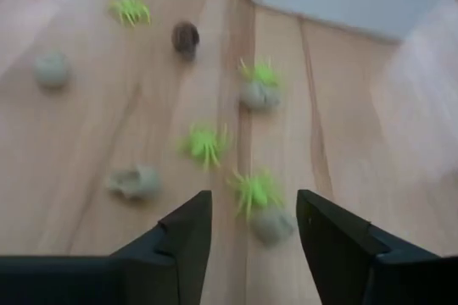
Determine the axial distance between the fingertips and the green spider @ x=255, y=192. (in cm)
2.9 cm
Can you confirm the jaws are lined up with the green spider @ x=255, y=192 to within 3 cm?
Yes
